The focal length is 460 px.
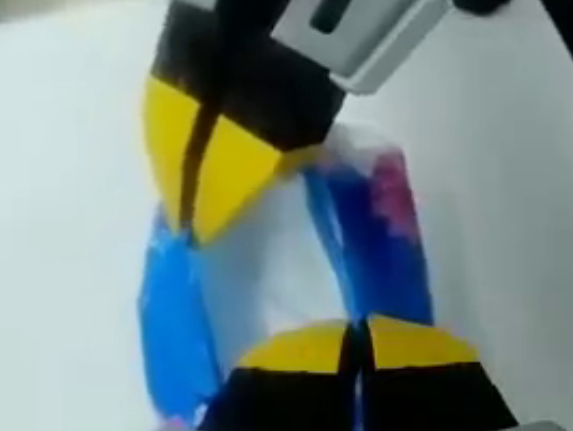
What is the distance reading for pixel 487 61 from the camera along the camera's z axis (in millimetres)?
391

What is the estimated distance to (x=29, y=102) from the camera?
18.89 inches

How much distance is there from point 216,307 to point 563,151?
0.318 metres

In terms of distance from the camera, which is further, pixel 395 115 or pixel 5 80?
pixel 5 80

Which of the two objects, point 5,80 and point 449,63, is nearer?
point 449,63

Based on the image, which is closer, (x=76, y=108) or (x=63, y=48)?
(x=76, y=108)

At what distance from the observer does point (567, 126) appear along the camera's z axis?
33.4cm

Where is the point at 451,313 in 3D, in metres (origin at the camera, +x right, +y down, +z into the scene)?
(0.103, 0.067, 0.279)

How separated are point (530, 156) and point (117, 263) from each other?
34.1cm

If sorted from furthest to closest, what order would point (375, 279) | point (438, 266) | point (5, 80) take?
point (5, 80), point (438, 266), point (375, 279)

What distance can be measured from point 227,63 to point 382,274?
0.240 feet

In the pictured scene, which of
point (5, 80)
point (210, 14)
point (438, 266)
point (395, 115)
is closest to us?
point (210, 14)

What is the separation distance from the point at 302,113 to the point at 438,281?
22.4 centimetres

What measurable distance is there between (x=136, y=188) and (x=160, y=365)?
260mm

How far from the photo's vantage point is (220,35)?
0.350 ft

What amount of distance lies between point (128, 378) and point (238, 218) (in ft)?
0.750

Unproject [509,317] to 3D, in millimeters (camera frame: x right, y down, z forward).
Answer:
(141, 73, 268)

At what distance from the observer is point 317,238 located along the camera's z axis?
0.132 metres

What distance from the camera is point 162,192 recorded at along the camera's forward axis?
13.1 cm

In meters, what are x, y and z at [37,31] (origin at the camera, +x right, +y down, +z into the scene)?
(-0.388, -0.249, 0.574)

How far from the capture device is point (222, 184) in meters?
0.117

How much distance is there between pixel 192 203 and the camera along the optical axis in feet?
0.433

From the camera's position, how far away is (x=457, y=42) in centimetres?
41.2
